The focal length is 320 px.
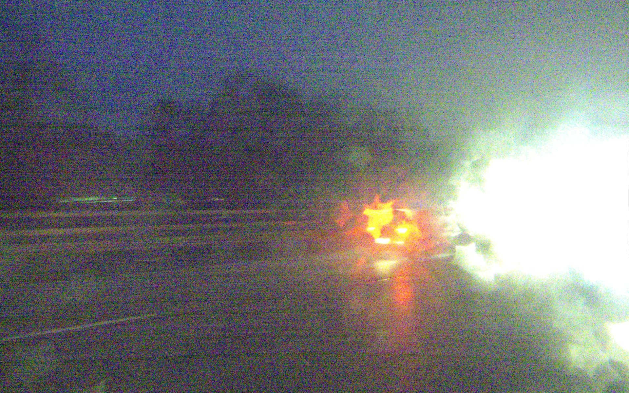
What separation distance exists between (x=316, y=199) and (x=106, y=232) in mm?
35003

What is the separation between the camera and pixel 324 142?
4719cm

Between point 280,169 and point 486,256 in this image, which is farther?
point 280,169

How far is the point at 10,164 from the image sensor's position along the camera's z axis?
94.3 ft

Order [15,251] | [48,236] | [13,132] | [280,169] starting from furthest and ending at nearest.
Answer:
1. [280,169]
2. [13,132]
3. [48,236]
4. [15,251]

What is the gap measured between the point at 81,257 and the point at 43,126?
30.0m

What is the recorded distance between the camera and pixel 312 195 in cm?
4325

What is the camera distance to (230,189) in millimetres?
43056

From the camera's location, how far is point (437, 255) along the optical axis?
9.17 m

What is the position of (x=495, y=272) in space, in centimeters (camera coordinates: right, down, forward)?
(379, 150, 684)

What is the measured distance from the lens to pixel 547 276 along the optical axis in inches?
254

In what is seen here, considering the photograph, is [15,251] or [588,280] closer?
[588,280]

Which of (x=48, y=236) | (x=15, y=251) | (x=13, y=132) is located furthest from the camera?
(x=13, y=132)

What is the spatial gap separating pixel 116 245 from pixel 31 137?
27.2 m

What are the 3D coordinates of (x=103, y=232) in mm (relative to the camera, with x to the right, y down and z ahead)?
(-5630, 855, 8499)

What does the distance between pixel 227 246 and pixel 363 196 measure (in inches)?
1322

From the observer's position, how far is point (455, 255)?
922 centimetres

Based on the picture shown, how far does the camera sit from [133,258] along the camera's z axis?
893 cm

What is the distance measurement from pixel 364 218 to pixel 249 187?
117 feet

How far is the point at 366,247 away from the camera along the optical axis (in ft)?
26.6

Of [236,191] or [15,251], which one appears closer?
[15,251]

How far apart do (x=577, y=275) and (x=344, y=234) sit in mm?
5017

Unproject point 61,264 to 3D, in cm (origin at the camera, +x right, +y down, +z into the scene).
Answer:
(-634, 158, 801)
